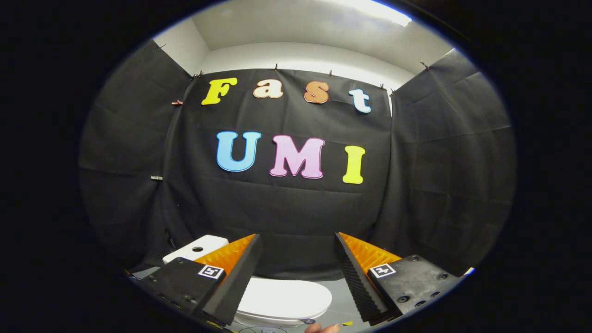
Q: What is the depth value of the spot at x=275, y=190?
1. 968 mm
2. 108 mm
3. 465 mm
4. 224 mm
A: 1
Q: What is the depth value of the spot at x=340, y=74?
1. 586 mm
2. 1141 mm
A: 2
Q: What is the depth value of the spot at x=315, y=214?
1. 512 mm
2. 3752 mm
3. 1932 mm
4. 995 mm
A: 4
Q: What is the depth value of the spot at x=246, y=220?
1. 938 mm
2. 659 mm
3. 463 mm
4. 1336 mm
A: 1
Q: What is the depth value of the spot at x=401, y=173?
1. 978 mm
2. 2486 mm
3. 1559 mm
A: 1
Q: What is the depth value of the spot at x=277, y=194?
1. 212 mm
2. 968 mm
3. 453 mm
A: 2
